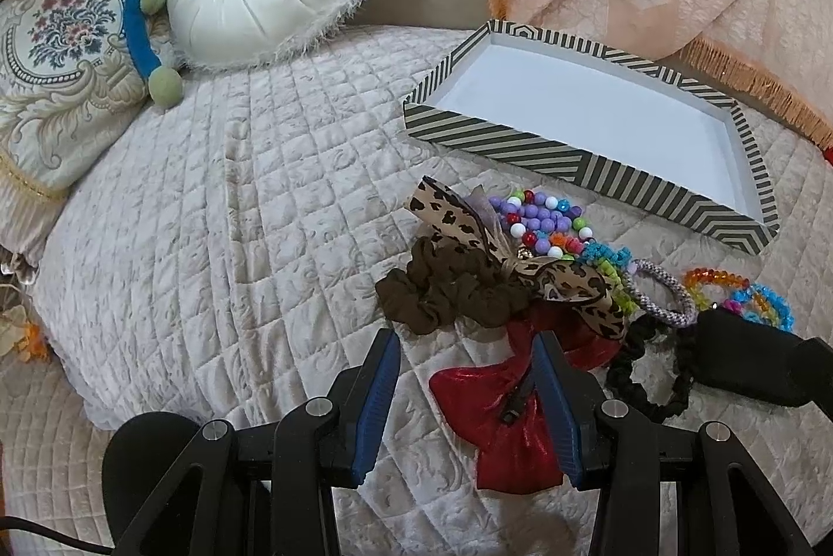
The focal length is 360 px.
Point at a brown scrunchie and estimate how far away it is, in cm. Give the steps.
Pixel: (450, 280)
Endpoints: (418, 334), (486, 254)
Span in pixels = sqrt((486 - 418)**2 + (334 - 254)**2) = 105 px
True span ~ 5.7 cm
Depth = focal length * true span / span in pixels = 360 * 5.7 / 105 = 19.5 cm
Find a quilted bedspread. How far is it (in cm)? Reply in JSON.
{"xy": [216, 258], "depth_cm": 22.2}
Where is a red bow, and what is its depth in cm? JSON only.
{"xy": [515, 454], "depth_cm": 14.6}
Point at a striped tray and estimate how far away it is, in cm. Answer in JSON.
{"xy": [584, 168], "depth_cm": 25.4}
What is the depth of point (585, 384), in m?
0.087
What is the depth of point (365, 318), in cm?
20.3
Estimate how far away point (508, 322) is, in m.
0.195
